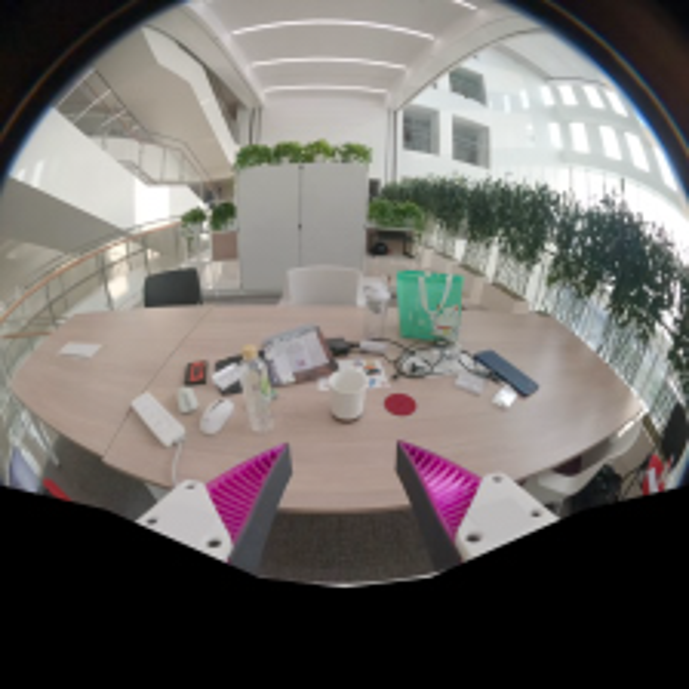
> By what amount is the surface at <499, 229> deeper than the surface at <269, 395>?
approximately 2.43 m
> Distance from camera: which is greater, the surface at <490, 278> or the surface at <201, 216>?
the surface at <490, 278>
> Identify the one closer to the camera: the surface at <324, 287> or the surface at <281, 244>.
the surface at <324, 287>
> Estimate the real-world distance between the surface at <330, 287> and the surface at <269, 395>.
approximately 0.90 m
